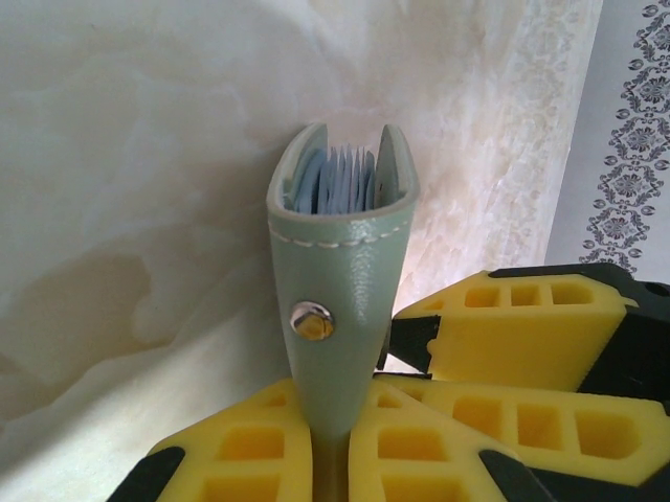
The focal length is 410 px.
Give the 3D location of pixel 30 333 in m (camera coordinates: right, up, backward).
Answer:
(-0.054, -0.014, -0.074)

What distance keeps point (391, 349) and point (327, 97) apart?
8.1cm

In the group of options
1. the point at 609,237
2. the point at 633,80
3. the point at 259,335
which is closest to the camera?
the point at 259,335

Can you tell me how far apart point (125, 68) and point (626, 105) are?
2.055 feet

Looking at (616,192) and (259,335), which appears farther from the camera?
(616,192)

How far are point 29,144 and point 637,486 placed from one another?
0.115 m

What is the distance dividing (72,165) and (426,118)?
0.145 metres

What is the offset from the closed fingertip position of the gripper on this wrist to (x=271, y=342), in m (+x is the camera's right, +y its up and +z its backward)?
(-0.018, 0.007, -0.036)

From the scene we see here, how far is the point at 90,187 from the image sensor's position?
7.6cm

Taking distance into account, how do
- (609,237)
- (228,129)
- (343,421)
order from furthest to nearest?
(609,237)
(228,129)
(343,421)

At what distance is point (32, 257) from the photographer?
0.071m

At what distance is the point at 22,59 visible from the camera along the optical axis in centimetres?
6.4

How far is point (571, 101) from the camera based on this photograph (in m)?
0.450

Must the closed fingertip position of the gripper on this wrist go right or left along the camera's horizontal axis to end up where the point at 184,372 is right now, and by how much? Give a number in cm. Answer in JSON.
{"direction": "left", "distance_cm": 3.7}

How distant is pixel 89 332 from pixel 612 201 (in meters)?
0.638

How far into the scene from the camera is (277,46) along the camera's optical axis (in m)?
0.104

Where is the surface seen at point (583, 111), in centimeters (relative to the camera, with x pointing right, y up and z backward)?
(34.0, 19.0, -54.2)

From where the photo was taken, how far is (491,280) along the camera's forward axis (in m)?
0.130

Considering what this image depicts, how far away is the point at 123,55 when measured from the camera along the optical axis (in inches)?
2.96

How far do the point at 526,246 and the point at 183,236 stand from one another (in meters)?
0.415

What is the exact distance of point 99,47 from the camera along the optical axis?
7.2 cm

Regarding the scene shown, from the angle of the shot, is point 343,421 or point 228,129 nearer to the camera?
point 343,421

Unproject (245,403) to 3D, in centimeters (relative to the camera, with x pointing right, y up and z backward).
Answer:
(-1.6, -2.8, -7.9)

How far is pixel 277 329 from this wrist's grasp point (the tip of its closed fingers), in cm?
4.2

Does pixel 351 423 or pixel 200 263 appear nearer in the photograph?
pixel 351 423

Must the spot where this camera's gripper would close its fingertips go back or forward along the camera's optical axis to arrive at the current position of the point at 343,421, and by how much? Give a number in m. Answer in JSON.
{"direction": "back", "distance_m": 0.024}

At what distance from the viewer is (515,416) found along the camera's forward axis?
0.086m
